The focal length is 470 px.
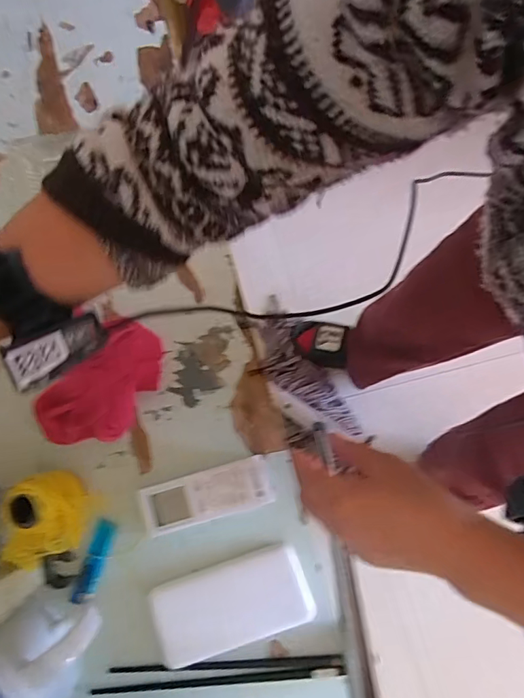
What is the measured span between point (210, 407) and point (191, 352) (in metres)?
0.059

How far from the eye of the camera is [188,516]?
428 mm

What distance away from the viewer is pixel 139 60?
21.30 inches

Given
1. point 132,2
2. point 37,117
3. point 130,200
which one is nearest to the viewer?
point 130,200

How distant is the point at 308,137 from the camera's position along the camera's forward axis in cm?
23.2

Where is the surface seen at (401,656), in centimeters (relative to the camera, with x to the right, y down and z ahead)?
(27.6, 65.6, 107.9)

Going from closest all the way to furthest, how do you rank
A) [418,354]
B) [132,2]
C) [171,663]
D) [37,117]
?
[171,663] < [37,117] < [132,2] < [418,354]

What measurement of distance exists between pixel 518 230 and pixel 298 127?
15.9 cm

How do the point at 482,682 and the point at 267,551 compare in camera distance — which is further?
the point at 482,682

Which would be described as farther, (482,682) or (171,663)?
(482,682)

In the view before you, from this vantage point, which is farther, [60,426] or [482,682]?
[482,682]

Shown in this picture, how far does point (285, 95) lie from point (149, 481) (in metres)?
0.360

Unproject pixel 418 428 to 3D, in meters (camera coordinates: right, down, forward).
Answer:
(0.335, 0.183, 1.158)

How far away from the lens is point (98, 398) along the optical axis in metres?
0.422

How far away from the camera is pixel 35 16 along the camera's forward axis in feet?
1.732

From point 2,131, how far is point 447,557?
0.591 meters

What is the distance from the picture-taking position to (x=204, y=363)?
0.482 metres

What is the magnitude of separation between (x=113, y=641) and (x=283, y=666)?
15.4cm

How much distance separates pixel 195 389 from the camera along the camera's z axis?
47.5cm

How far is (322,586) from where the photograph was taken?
450 millimetres

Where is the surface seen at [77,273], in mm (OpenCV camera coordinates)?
(-123, -48, 291)

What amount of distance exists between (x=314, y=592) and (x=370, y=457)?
163 millimetres

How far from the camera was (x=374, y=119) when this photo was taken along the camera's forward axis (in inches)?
8.83
